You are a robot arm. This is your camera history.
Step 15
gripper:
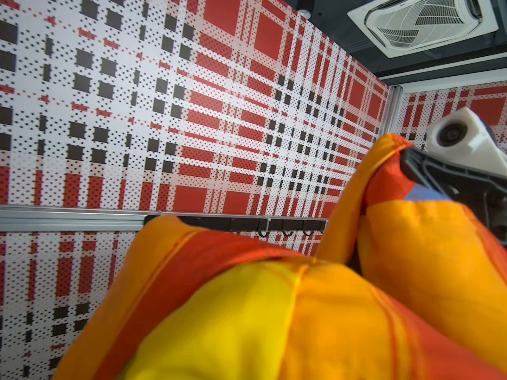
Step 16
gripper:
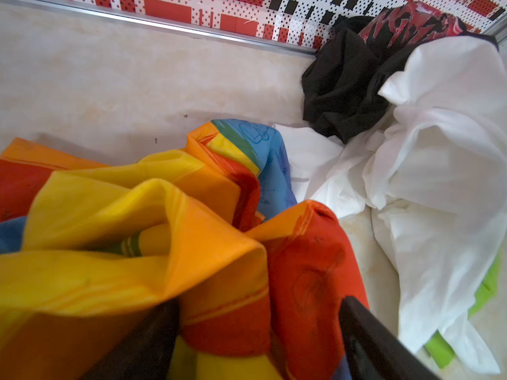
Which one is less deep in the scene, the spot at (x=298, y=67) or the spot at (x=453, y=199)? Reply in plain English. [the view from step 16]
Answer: It looks like the spot at (x=453, y=199) is nearer.
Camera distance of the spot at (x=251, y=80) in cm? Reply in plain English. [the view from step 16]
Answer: It's 32.1 centimetres away.
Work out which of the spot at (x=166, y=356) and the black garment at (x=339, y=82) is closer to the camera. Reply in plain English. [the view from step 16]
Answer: I'd say the spot at (x=166, y=356).
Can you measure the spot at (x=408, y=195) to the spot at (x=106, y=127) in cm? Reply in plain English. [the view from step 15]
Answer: Best guess: 42.5 centimetres.
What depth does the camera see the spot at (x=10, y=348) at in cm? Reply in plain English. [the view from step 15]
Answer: I'd estimate 37.5 centimetres.
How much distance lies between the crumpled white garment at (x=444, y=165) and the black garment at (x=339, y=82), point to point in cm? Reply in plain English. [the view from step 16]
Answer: About 17.1 centimetres, straight-line.
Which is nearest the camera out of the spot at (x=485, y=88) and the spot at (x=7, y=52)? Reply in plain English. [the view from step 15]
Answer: That's the spot at (x=7, y=52).
